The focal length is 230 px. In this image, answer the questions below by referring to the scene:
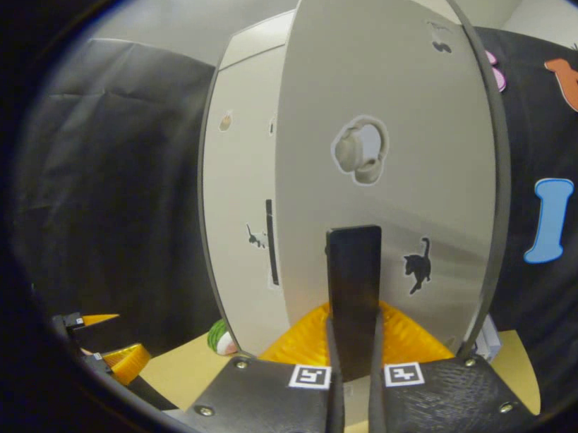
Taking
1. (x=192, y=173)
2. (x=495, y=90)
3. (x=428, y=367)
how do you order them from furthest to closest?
(x=192, y=173), (x=495, y=90), (x=428, y=367)

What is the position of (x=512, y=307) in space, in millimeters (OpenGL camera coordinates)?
(725, -387, -427)

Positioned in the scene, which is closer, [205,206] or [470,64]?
[470,64]

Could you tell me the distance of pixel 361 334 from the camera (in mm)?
103

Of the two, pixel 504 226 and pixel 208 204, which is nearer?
pixel 504 226

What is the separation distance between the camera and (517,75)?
10.95 inches

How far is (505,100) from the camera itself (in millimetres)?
341

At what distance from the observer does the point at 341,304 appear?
103 millimetres

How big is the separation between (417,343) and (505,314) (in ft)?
2.758

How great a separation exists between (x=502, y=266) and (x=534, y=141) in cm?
46.0

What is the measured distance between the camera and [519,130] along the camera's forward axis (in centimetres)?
33.7

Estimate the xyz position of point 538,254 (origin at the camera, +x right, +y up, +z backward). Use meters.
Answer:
(0.725, -0.147, -0.356)

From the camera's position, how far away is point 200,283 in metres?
1.098

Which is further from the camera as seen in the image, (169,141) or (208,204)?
(169,141)

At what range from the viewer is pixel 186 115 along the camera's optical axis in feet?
3.148

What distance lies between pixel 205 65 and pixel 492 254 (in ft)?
4.617

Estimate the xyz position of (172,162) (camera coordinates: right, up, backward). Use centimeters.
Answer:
(-61.3, 29.0, -101.8)

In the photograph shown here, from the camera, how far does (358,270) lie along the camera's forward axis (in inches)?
3.97

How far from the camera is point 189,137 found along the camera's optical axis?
0.965 metres

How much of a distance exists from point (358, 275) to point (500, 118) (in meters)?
0.275

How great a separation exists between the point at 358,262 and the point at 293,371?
6.3 cm

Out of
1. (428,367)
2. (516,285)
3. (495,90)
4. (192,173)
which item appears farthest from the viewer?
(192,173)

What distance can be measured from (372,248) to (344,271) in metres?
0.018
